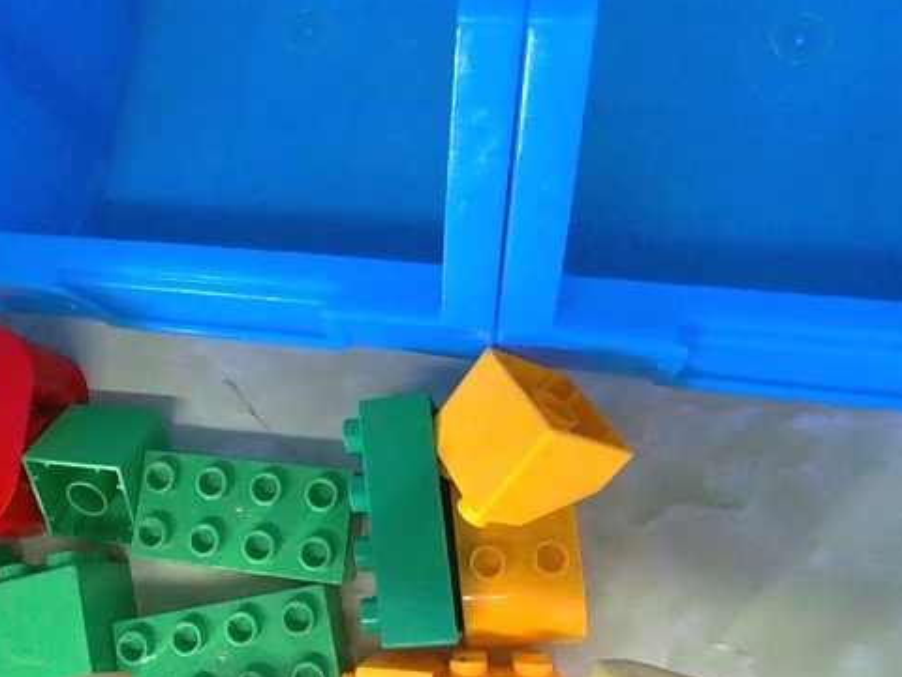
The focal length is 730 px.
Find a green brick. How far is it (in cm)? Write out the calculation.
Position in the image: (226, 514)
Edge pixels: (141, 502), (350, 528)
Span in the image = √((350 − 141)² + (528 − 502)²) = 211 px
Real span ≈ 6.2 cm
Distance = focal length × real span / span in the image = 730 × 6.2 / 211 = 21.5 cm
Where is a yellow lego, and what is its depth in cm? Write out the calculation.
Position in the image: (527, 448)
Edge pixels: (460, 384), (567, 505)
Span in the image = √((567 − 460)² + (505 − 384)²) = 162 px
Real span ≈ 3.9 cm
Distance = focal length × real span / span in the image = 730 × 3.9 / 162 = 17.6 cm
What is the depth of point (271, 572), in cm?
20.2
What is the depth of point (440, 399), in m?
0.221
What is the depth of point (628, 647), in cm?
20.0
